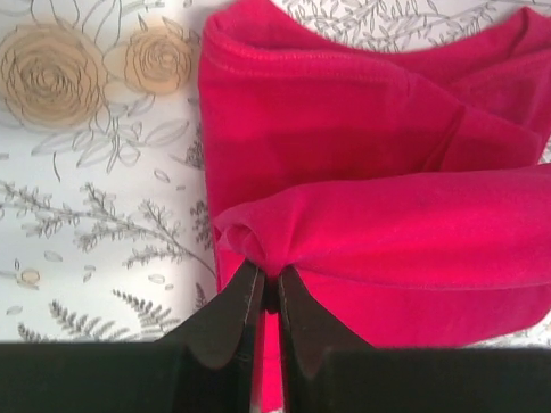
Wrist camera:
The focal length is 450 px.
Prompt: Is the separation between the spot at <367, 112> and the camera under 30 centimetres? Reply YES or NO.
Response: YES

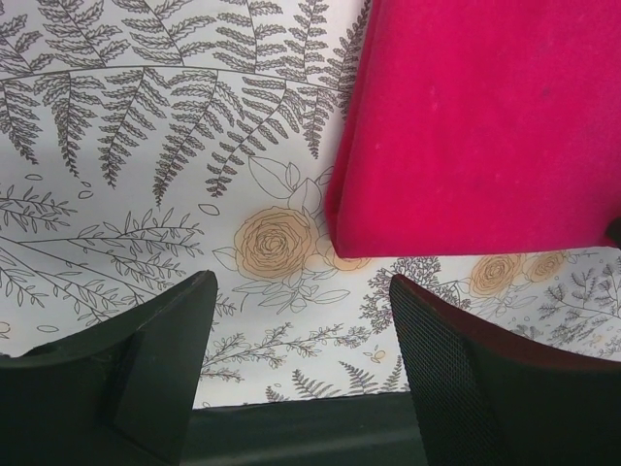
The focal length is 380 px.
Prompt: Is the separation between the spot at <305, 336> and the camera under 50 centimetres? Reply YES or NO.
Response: YES

